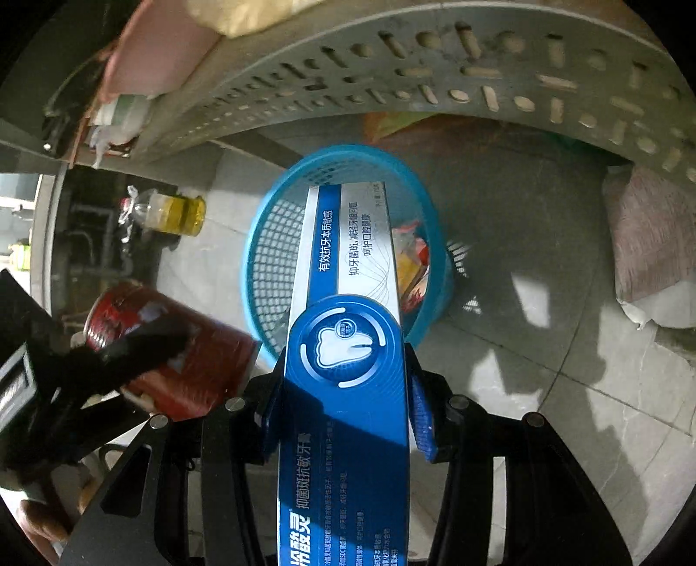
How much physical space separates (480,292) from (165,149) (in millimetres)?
571

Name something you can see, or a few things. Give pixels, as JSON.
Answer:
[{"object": "can", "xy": [212, 363]}]

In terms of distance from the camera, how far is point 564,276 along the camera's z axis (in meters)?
0.278

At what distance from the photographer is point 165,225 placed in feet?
2.762

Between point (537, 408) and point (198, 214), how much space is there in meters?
1.150

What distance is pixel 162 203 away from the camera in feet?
2.591

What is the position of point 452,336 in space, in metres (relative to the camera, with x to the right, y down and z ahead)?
(0.162, 0.073, 0.376)

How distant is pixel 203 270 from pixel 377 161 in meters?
0.857

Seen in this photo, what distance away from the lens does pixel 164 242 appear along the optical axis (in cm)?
103.8

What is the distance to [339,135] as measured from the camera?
0.521m

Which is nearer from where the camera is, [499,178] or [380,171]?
[380,171]

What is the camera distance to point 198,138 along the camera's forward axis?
0.244m

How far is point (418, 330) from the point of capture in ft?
0.635

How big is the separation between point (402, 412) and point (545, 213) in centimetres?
37.3

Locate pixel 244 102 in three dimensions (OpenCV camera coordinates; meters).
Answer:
(-0.068, -0.125, 0.139)

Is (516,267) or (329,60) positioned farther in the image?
(516,267)

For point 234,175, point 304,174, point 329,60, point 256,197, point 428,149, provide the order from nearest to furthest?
point 329,60 → point 304,174 → point 428,149 → point 256,197 → point 234,175

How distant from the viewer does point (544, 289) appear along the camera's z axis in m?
0.296
